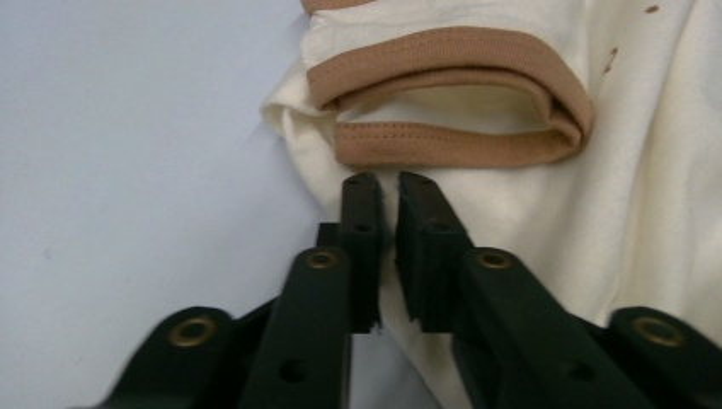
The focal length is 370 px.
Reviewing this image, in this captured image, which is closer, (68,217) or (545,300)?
(545,300)

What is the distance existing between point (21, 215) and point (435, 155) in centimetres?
14.3

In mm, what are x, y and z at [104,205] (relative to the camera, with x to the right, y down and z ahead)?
(-88, 0, 126)

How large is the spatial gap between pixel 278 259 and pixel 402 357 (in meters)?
0.047

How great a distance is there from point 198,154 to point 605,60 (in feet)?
0.484

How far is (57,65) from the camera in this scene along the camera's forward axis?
0.150m

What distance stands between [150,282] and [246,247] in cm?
3.2

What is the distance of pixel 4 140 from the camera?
0.140 metres

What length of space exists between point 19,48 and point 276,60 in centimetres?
11.3

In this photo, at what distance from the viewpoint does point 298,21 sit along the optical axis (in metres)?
0.146

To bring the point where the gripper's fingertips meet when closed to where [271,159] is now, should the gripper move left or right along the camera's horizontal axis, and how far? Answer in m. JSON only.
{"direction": "left", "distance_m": 0.040}

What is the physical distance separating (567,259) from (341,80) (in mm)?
79

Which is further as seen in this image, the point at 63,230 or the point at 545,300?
the point at 63,230

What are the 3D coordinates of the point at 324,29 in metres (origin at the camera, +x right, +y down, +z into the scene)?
(-0.012, -0.058, 0.122)

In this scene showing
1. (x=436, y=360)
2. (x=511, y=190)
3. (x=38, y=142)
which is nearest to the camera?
(x=436, y=360)

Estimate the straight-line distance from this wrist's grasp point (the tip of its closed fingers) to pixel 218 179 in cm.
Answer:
6.1

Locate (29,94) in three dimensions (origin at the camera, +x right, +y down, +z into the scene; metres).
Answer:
(-0.132, -0.044, 0.146)

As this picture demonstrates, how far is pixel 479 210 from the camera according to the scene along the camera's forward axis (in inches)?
4.28

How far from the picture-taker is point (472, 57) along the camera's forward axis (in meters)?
0.097

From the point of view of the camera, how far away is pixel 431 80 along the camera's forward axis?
102 millimetres

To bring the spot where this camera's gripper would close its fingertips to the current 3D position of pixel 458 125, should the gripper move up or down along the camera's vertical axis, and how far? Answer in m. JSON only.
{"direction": "up", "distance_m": 0.027}

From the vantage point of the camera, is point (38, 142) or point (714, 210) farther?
point (38, 142)

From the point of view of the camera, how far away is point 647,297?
99 mm

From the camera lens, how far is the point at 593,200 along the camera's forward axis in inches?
3.99

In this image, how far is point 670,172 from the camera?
108 millimetres

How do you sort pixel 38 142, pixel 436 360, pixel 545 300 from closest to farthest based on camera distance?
1. pixel 545 300
2. pixel 436 360
3. pixel 38 142

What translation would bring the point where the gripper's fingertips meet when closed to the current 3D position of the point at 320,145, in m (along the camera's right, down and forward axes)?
(-0.022, -0.020, 0.002)
